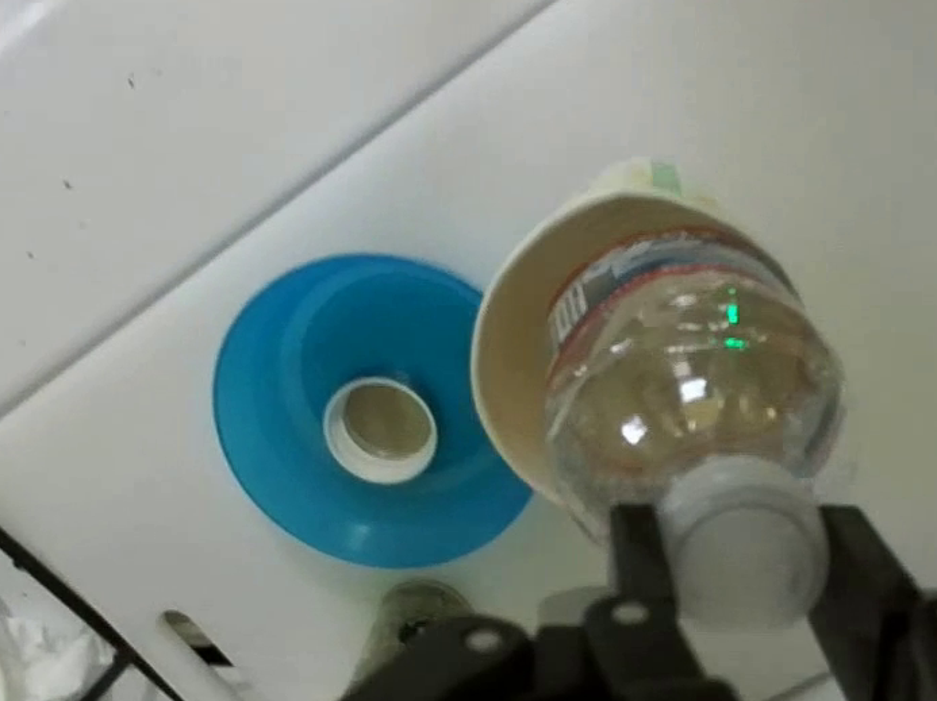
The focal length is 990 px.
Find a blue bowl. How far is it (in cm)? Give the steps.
Location: (287, 385)
Edges: (323, 260), (398, 569)
Apparent size = √((398 − 323)² + (569 − 260)²) = 318 px
Physical size ≈ 11.8 cm
Distance from the camera = focal length × physical size ÷ apparent size = 990 × 11.8 ÷ 318 = 36.7 cm
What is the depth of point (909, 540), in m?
0.41
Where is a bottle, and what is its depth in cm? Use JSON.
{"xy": [694, 366], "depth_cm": 18.1}
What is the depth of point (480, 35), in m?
0.34
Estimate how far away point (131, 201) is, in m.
0.38
